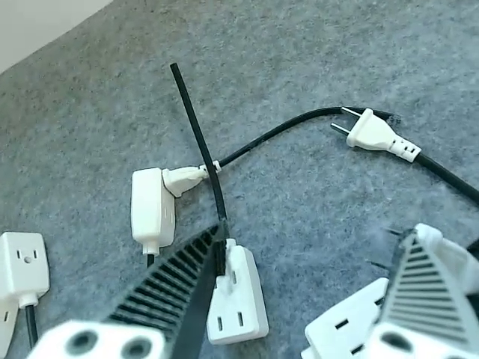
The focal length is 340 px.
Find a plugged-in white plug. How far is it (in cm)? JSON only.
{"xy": [183, 178], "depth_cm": 25.9}
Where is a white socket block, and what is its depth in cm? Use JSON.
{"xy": [236, 296], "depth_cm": 19.9}
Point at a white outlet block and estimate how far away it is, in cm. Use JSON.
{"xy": [153, 210], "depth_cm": 24.0}
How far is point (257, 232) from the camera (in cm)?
23.2
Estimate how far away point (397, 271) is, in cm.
9.7
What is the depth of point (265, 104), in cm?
28.6
